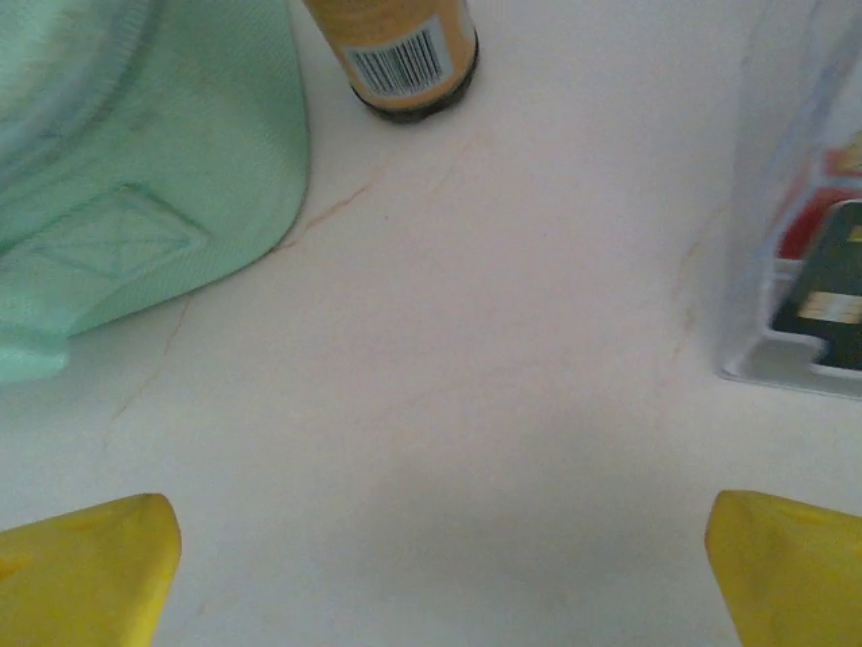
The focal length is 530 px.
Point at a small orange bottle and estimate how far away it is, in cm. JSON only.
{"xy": [398, 55], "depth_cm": 14.5}
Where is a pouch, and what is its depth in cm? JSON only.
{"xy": [123, 162], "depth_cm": 12.5}
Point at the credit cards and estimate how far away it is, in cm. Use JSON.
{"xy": [808, 258], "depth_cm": 10.8}
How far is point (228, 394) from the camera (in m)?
0.175
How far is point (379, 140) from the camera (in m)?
0.181
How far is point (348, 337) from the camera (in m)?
0.169
